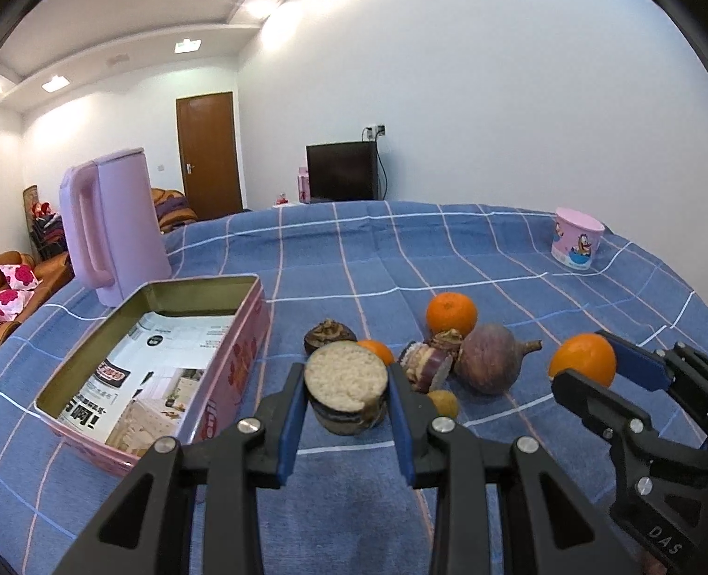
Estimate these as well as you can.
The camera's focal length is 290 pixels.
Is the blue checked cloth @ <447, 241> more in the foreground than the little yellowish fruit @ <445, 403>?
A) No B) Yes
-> A
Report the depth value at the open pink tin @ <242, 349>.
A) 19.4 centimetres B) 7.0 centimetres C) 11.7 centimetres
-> A
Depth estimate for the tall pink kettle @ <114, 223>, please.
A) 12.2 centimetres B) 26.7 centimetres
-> B
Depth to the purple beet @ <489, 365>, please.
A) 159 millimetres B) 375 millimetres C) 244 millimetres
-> A
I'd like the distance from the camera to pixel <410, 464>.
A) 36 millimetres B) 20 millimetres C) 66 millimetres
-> C
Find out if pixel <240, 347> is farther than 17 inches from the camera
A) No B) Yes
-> A
